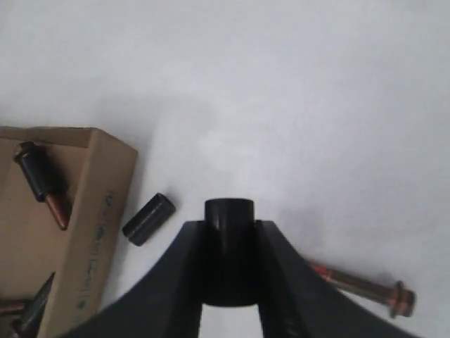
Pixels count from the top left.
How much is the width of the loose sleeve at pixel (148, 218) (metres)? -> 0.018
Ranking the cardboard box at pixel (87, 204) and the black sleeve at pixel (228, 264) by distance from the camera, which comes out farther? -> cardboard box
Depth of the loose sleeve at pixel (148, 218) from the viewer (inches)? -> 9.0
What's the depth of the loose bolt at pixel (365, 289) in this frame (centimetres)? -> 20.0
